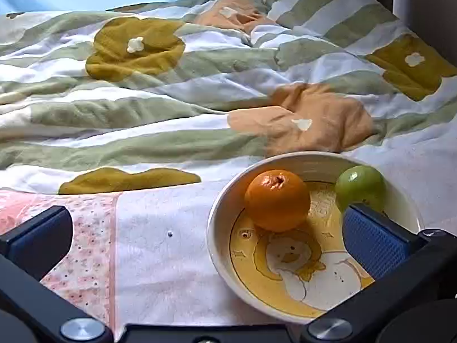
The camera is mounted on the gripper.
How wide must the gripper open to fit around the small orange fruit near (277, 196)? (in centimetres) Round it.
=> 6 centimetres.
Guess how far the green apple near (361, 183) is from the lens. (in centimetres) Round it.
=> 37 centimetres.
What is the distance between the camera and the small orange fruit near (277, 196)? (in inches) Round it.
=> 14 inches.
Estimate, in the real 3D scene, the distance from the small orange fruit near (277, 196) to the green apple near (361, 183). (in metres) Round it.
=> 0.08 metres.
